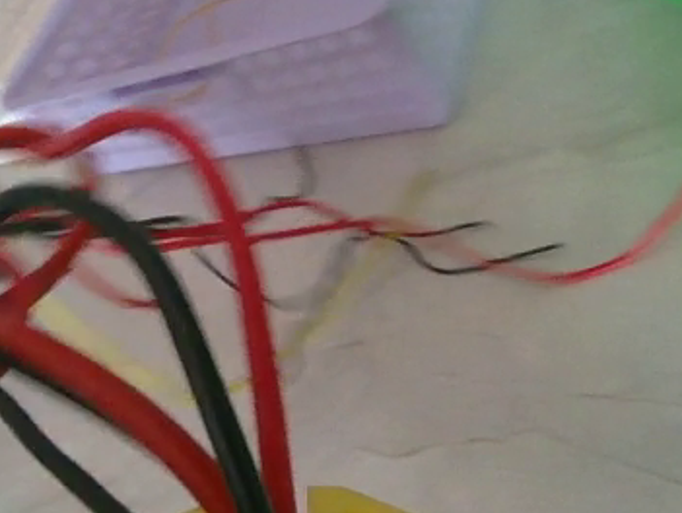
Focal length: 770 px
- Along the viewing direction, how far away is pixel <362, 133>?
- 14.7 in
- Need depth of pixel <603, 107> from the camera.
- 12.6 in
- Say which is nearer to the lens: pixel <671, 346> or pixel <346, 346>.
- Pixel <671, 346>
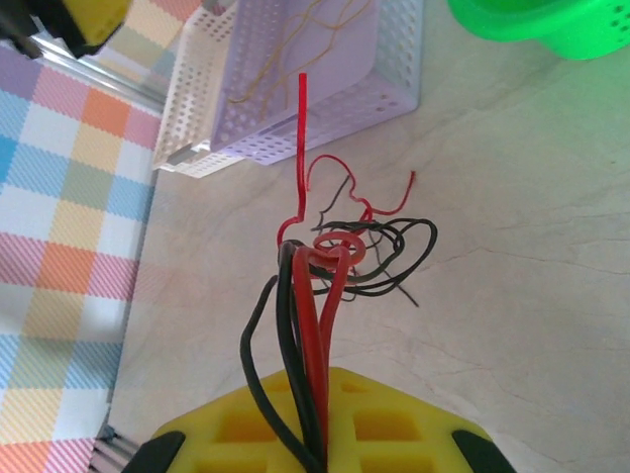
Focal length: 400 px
- Along the viewing direction, how far away is pixel <29, 379>?
- 27.0 in
- Need depth of pixel <392, 108> from the camera.
- 14.7 in
- Say which is nearer to the lens: pixel <266, 198> or pixel <532, 79>.
- Pixel <532, 79>
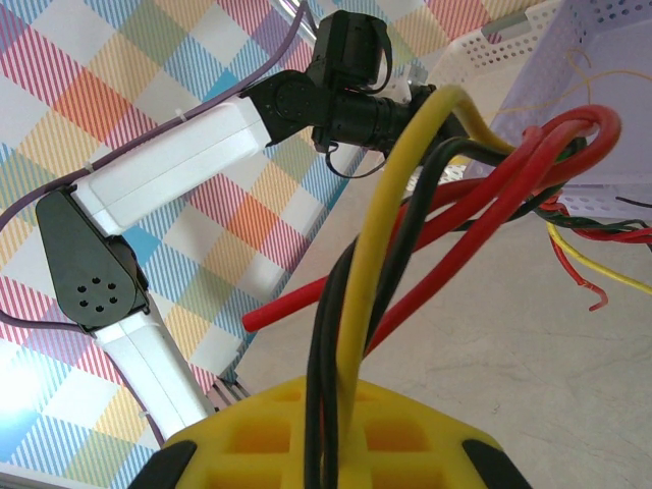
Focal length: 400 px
- Along the viewing direction, how far away is pixel <308, 315>?
- 28.1 in
- Need depth of pixel <178, 326> from the camera.
- 30.5 in
- Say which is nearer to the lens: pixel <87, 390> or pixel <296, 464>.
- Pixel <296, 464>
